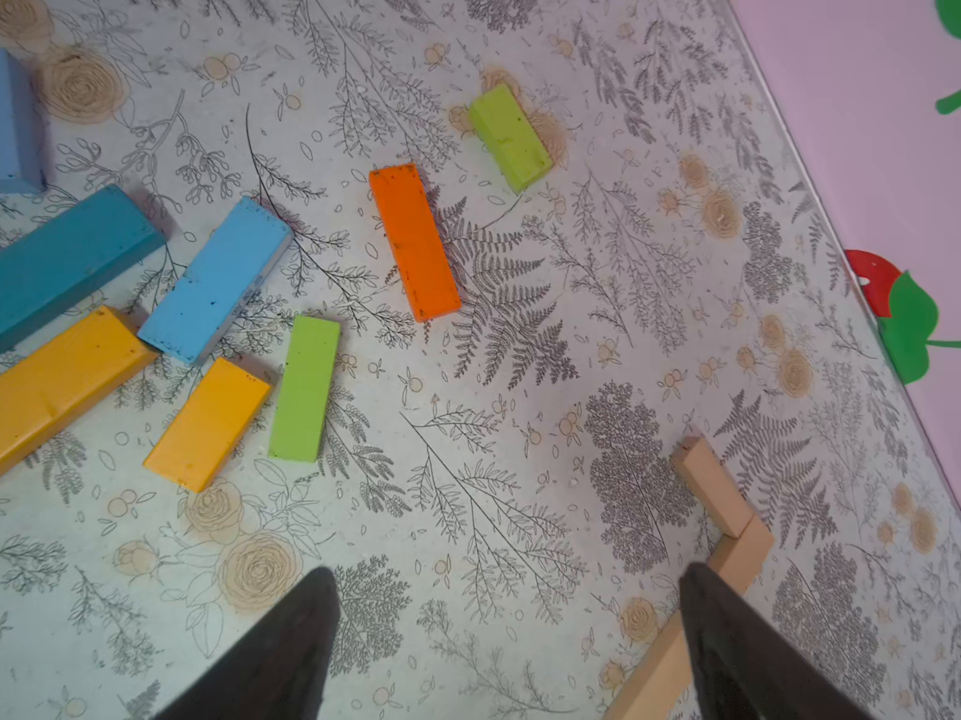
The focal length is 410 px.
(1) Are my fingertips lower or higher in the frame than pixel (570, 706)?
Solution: Higher.
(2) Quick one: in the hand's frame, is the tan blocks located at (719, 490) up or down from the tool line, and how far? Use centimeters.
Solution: Down by 13.6 cm.
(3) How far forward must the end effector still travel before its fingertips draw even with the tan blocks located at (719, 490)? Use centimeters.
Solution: Around 17.9 cm.
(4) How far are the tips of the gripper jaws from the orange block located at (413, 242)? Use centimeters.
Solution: Around 20.7 cm.
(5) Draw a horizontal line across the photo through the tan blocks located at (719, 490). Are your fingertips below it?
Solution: Yes.
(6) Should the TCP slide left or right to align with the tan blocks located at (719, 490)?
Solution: Right.
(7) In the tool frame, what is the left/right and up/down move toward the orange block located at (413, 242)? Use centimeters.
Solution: Left by 5.9 cm; up by 3.4 cm.
